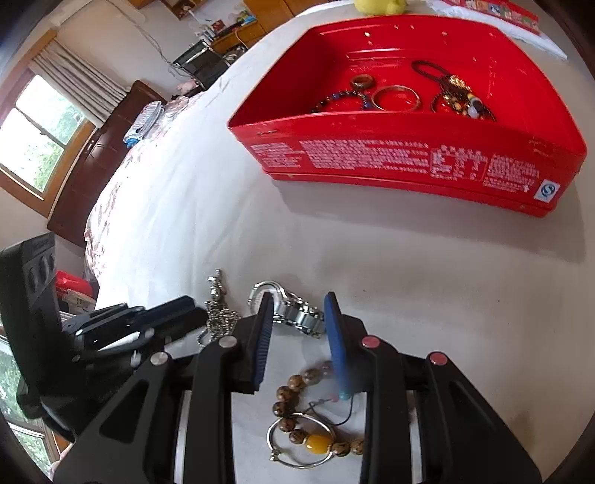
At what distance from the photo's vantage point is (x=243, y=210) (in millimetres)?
206

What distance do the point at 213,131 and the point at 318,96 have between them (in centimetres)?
17.3

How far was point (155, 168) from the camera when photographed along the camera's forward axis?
37.7cm

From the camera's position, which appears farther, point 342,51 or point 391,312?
point 342,51

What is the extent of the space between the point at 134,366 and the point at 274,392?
92mm

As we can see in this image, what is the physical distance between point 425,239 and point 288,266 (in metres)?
0.096

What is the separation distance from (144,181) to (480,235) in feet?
1.722

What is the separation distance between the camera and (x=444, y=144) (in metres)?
0.092

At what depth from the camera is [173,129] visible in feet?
4.586

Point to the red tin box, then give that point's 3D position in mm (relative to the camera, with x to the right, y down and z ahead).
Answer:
[409,159], at (65, -49, 115)

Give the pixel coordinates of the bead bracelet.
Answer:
(305, 420)

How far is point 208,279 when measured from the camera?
0.632ft

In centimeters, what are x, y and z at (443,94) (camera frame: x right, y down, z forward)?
(14.2, -14.4, 15.1)

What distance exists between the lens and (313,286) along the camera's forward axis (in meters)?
0.149

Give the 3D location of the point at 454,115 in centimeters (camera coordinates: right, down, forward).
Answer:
(7.3, -6.0, 7.5)

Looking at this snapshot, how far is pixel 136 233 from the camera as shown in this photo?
30.7cm

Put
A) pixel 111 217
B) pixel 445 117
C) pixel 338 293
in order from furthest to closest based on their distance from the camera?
1. pixel 111 217
2. pixel 338 293
3. pixel 445 117

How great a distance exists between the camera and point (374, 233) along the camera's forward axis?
14.5 cm

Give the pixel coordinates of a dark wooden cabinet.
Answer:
(100,156)

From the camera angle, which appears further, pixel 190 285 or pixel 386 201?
pixel 190 285
